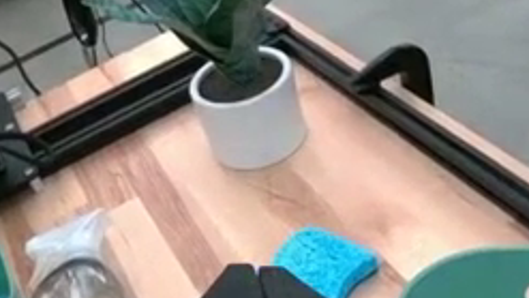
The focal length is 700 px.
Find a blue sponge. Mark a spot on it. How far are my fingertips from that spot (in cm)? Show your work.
Where the fingertips would meet: pixel (260, 294), depth ≈ 10.9 cm
Blue sponge: pixel (328, 260), depth ≈ 51.4 cm
Forward = object depth - fingertip depth = 51.4 - 10.9 = 40.5 cm
Right of the fingertips ≈ 9.0 cm
Down from the fingertips ≈ 4.4 cm
Straight-line distance = √(forward² + right² + down²) = √(40.5² + 9.0² + 4.4²) = 41.7 cm
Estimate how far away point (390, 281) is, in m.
0.50
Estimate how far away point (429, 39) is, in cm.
233.7
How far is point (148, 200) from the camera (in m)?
0.66
